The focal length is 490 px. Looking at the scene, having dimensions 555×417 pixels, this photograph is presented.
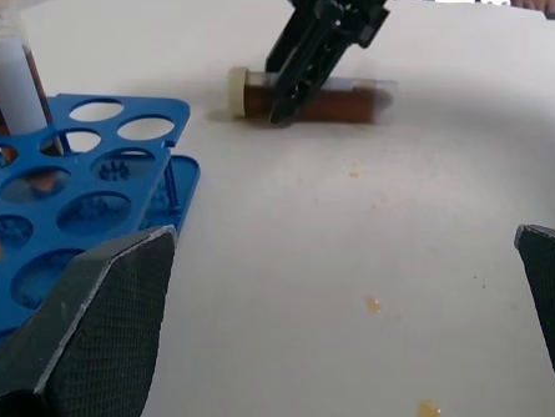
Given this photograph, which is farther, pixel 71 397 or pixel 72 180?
pixel 72 180

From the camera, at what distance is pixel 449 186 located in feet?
0.879

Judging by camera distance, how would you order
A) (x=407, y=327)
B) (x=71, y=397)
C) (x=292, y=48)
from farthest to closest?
(x=292, y=48)
(x=407, y=327)
(x=71, y=397)

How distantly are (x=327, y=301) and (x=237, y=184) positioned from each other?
0.318 ft

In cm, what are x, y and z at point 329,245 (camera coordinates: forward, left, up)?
(23.2, -2.5, -1.7)

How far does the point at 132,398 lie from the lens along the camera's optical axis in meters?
0.078

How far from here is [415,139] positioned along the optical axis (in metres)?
0.310

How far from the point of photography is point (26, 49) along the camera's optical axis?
0.226m

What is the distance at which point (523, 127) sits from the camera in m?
0.323

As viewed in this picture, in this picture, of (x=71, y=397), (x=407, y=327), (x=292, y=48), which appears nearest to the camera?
(x=71, y=397)

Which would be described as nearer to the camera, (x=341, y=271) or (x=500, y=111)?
(x=341, y=271)

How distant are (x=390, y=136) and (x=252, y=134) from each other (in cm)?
8.9

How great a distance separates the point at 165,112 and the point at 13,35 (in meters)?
0.075

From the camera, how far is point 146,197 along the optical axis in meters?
0.197

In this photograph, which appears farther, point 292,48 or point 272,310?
point 292,48

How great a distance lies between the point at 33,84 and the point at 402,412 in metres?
0.214

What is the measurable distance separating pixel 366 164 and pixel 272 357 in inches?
5.65

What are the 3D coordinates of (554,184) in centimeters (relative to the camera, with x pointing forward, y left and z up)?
(27.0, -15.8, 1.4)

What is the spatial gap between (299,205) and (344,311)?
74mm

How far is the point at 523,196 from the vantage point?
260 millimetres

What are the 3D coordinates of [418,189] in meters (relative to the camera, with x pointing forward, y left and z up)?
(0.267, -0.078, 0.011)

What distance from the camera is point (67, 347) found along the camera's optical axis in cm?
6.1

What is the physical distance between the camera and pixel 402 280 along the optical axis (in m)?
0.212
